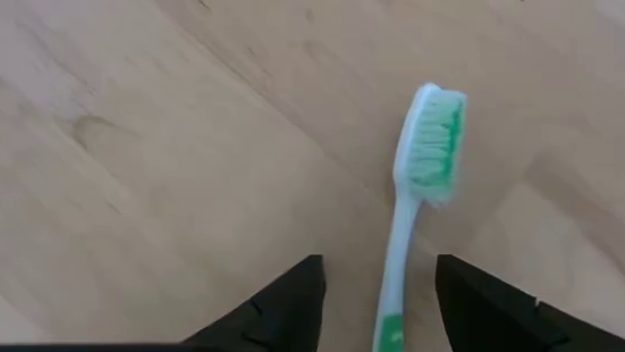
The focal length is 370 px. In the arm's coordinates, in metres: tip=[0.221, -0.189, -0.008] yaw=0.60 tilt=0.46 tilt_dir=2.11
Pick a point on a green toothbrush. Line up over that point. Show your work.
Green toothbrush: at (400, 232)
Spot straight below the gripper: (378, 268)
Offset right in the picture ≈ 0.007 m
Offset up in the picture ≈ 0.011 m
Picture right, in the arm's axes = (cos(yaw), sin(yaw)) = (cos(0.60), sin(0.60)) = (0.825, 0.565)
Picture up, in the arm's axes = (-sin(yaw), cos(yaw)) = (-0.565, 0.825)
Move = offset right * picture right + offset up * picture up = 0.007 * (0.825, 0.565) + 0.011 * (-0.565, 0.825) = (0.000, 0.013) m
New position = tip + move = (0.221, -0.189) + (0.000, 0.013) = (0.221, -0.176) m
Length of the move = sqrt(0.000^2 + 0.013^2) = 0.013 m
Already lined up (within 0.02 m)? 0.013 < 0.02, so yes
